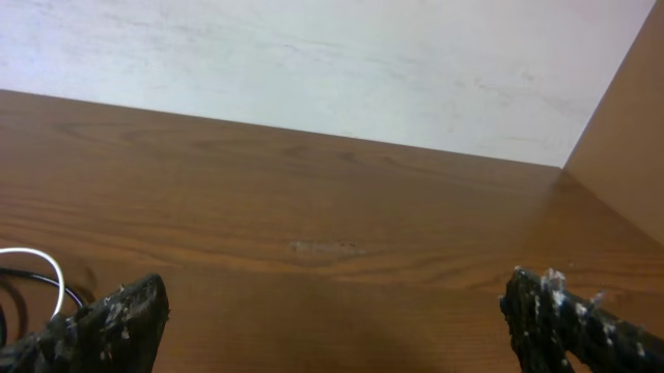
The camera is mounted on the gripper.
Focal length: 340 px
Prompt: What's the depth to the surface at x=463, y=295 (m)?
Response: 0.332

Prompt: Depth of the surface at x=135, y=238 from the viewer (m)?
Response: 0.324

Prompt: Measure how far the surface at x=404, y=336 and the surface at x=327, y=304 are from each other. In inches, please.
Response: 2.8

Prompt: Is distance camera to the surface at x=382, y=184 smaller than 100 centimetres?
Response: Yes

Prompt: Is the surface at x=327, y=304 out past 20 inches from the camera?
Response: No

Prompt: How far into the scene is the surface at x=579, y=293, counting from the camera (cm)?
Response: 36.3

